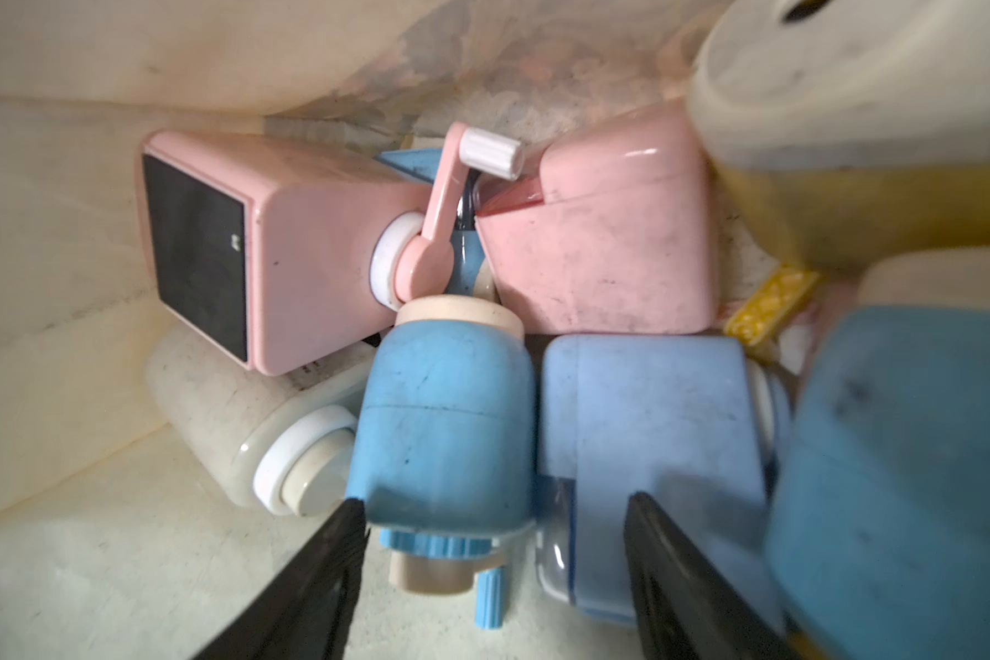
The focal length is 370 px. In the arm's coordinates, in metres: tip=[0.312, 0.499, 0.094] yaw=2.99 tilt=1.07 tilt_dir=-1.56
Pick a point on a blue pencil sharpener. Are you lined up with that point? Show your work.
Blue pencil sharpener: pixel (444, 420)
Going straight down, the gripper lands at: (500, 528)
Error right in the picture: about -0.013 m
Error up in the picture: about 0.024 m
Picture right, in the arm's axes = (cos(yaw), sin(yaw)) = (cos(2.99), sin(2.99)) = (-0.989, 0.151)
Picture up, in the arm's axes = (-sin(yaw), cos(yaw)) = (-0.151, -0.989)
Move = error right * picture right + error up * picture up = -0.013 * (-0.989, 0.151) + 0.024 * (-0.151, -0.989) = (0.009, -0.026) m
New position = tip + move = (0.312, 0.499) + (0.009, -0.026) = (0.321, 0.473) m
Length of the move = sqrt(0.009^2 + (-0.026)^2) = 0.028 m
Lined up (within 0.02 m)? 0.028 >= 0.02, so no
